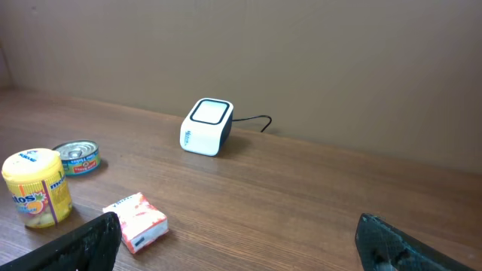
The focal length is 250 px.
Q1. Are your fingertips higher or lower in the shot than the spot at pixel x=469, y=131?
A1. Lower.

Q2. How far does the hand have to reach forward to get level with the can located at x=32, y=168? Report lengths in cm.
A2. 17.3 cm.

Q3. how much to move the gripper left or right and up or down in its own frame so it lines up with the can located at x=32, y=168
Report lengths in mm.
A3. 249 mm left, 87 mm down.

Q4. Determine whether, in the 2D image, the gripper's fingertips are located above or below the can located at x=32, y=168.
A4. Below.

